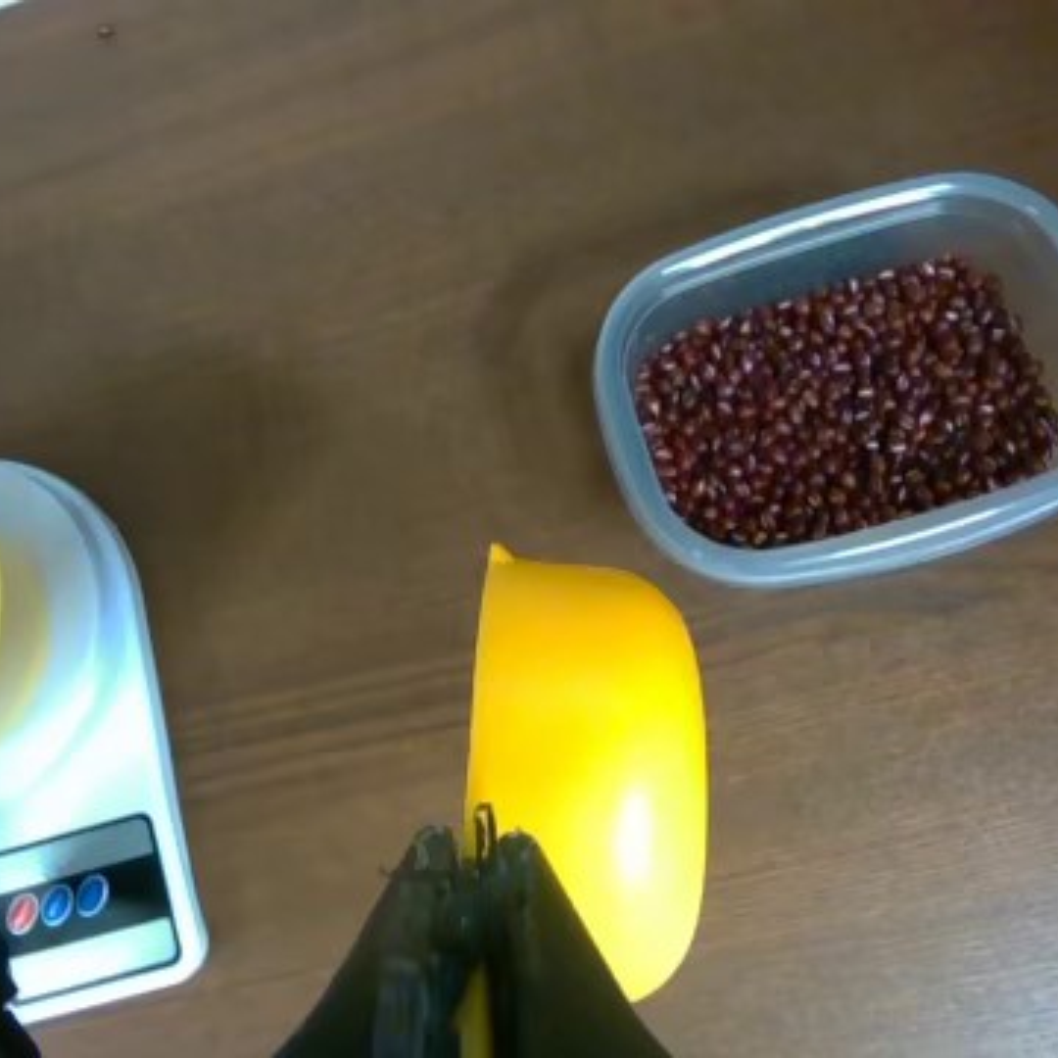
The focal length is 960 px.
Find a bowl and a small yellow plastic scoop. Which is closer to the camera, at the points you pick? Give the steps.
Bowl: at (974, 216), depth ≈ 31.8 cm
Small yellow plastic scoop: at (589, 765), depth ≈ 10.7 cm
Comparison: 10.7 < 31.8
Closer to the camera: small yellow plastic scoop
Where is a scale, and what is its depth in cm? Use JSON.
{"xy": [39, 809], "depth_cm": 35.7}
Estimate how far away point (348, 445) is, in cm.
40.3
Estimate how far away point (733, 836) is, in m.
0.342
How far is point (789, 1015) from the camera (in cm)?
32.5
